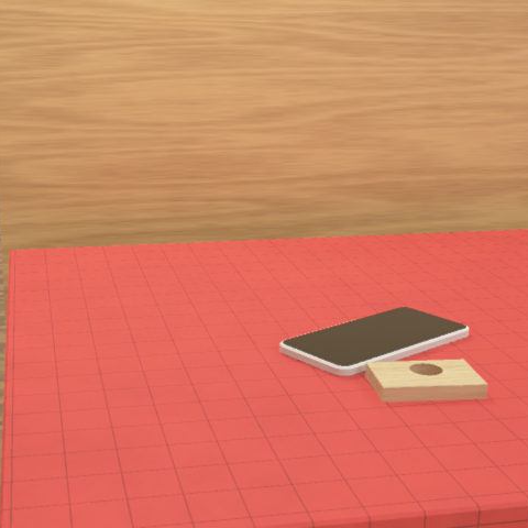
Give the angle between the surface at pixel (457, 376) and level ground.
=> About 0 degrees
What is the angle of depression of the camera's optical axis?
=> About 15 degrees
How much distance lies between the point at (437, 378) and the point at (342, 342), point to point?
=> About 0.096 meters
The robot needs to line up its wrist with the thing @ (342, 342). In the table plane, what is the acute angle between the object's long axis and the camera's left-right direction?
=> About 42 degrees
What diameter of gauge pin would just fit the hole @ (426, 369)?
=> About 0.023 meters
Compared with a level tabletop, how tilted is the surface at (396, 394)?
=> About 90 degrees
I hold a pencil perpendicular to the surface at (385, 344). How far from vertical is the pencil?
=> About 0 degrees
